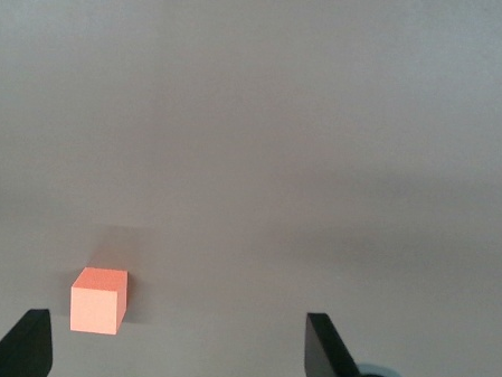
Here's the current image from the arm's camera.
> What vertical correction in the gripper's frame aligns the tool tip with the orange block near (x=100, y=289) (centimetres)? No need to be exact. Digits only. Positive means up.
-15
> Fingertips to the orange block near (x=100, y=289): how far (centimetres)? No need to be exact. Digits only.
42
